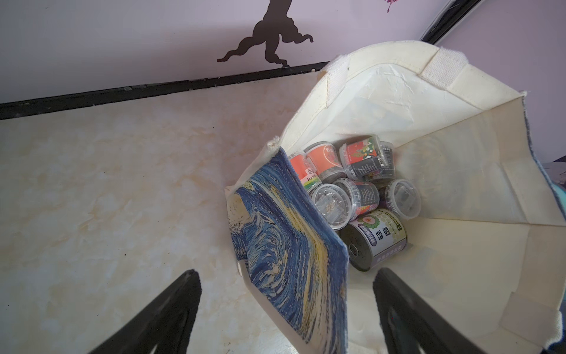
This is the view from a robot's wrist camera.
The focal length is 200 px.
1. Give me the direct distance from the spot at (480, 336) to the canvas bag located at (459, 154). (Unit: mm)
220 mm
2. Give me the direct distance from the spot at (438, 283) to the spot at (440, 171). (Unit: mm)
164 mm
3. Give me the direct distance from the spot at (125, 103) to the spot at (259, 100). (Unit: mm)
271 mm
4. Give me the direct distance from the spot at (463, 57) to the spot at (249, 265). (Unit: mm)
377 mm
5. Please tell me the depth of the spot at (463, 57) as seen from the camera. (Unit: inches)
9.0 in
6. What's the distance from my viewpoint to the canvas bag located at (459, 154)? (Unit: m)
0.305 m
